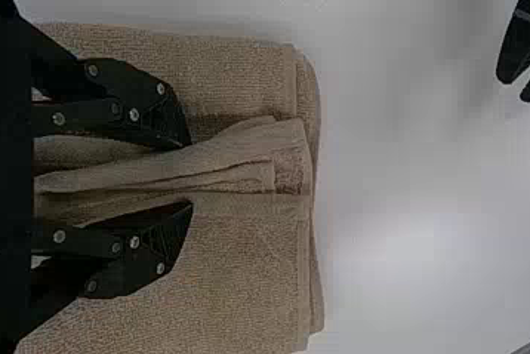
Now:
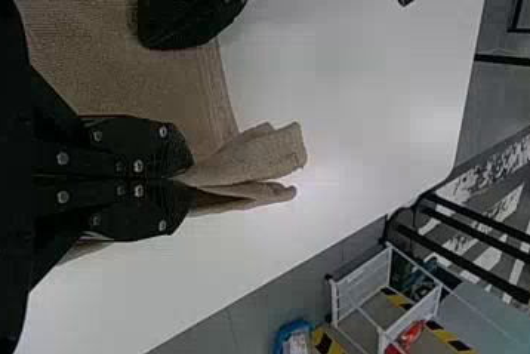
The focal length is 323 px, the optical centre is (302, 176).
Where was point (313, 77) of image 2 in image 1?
[434, 144]
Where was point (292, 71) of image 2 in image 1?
[402, 140]
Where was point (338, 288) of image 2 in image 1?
out of view
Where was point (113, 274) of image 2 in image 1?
out of view
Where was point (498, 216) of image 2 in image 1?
out of view
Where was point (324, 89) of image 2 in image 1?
[453, 159]
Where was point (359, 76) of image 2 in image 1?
[505, 134]
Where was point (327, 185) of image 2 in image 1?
[460, 293]
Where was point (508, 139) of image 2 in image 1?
out of view
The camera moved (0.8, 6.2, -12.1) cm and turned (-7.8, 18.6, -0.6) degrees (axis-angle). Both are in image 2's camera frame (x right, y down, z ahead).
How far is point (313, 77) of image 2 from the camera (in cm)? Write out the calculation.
Match in image 1: (434, 144)
Lens distortion: small
Without the rotation = (434, 144) rotated by (7.8, -18.6, 0.6) degrees = (324, 103)
Shift in y = 103 - 77 = 26 px
Pixels from centre = 103 - 176 = -73 px
Depth = (focal length * move down - pixels from centre * move ahead) / shift = (323 * 6.2 - (-73) * (-12.1)) / 26 = (2002.6 - 883.3) / 26 = 1119.3 / 26 = 43.0 cm
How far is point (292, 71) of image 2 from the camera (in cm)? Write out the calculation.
Match in image 1: (402, 140)
Lens distortion: small
Without the rotation = (402, 140) rotated by (7.8, -18.6, 0.6) degrees = (296, 97)
Shift in y = 97 - 71 = 26 px
Pixels from centre = 97 - 176 = -79 px
Depth = (focal length * move down - pixels from centre * move ahead) / shift = (323 * 6.2 - (-79) * (-12.1)) / 26 = (2002.6 - 955.9) / 26 = 1046.7 / 26 = 40.3 cm
